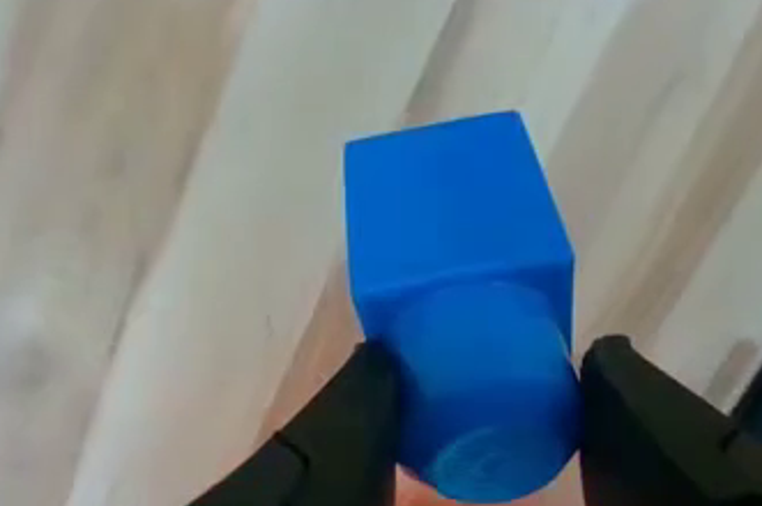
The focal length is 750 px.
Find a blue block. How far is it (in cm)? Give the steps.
Pixel: (459, 242)
Edges: (366, 333), (572, 292)
Span in the image = √((572 − 366)² + (333 − 292)²) = 210 px
Actual span ≈ 2.9 cm
Depth = focal length × actual span / span in the image = 750 × 2.9 / 210 = 10.4 cm
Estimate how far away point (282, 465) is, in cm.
6.9
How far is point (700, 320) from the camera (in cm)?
26.2
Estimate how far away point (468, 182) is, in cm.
11.3
